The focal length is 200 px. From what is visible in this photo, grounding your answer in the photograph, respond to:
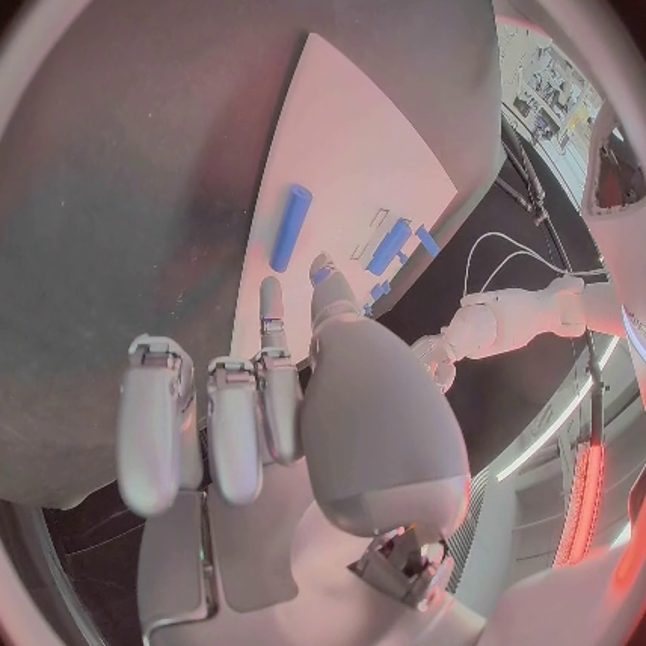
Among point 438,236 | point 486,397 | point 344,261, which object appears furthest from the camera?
point 486,397

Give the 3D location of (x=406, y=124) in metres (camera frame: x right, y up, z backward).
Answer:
(0.068, 0.128, -0.128)

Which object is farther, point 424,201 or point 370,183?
point 424,201

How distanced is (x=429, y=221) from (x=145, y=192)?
39.7 centimetres

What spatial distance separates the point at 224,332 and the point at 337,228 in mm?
133

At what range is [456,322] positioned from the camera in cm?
40.0

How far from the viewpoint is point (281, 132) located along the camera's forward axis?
0.279ft

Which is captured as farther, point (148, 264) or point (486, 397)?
point (486, 397)

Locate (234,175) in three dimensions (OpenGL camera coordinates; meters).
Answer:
(-0.045, 0.062, -0.090)

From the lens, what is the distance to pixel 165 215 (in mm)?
75

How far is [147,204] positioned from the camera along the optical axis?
2.56 inches

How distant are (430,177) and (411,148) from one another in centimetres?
8.8

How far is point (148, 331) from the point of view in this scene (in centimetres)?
11.2

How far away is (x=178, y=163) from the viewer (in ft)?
0.21

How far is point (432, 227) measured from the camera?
38.3cm

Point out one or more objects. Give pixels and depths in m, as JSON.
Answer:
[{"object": "long blue bar", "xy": [290, 227], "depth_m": 0.119}]

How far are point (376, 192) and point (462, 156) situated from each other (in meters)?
0.20

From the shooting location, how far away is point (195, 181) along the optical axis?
3.01 inches
